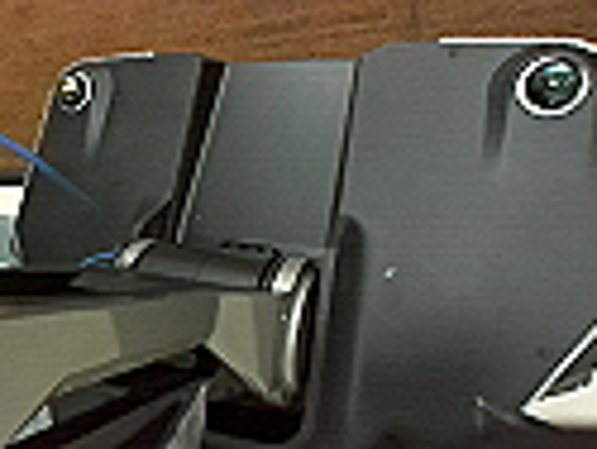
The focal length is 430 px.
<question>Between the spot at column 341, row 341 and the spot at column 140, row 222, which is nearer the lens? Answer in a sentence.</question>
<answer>Between the spot at column 341, row 341 and the spot at column 140, row 222, the nearer to the camera turns out to be the spot at column 341, row 341.</answer>
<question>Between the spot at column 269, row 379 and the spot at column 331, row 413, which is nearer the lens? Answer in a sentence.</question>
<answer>Between the spot at column 269, row 379 and the spot at column 331, row 413, the nearer to the camera turns out to be the spot at column 269, row 379.</answer>
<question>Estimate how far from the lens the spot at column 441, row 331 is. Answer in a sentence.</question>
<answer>From the viewpoint of this photo, the spot at column 441, row 331 is 38.6 cm away.</answer>
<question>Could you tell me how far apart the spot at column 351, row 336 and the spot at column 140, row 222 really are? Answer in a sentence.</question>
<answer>The actual distance between the spot at column 351, row 336 and the spot at column 140, row 222 is close to 26.4 cm.</answer>
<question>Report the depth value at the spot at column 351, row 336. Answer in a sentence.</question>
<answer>Along the camera's viewing axis, the spot at column 351, row 336 is 39.3 cm out.</answer>
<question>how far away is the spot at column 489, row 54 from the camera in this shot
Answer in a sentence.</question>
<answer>From where the picture was taken, the spot at column 489, row 54 is about 42.7 cm away.</answer>
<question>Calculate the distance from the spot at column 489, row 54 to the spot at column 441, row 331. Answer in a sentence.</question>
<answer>A string stretched from the spot at column 489, row 54 to the spot at column 441, row 331 would measure 26.9 cm.</answer>
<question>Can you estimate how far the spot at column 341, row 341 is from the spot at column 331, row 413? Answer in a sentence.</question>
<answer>The 3D distance between the spot at column 331, row 413 and the spot at column 341, row 341 comes to 6.2 cm.</answer>
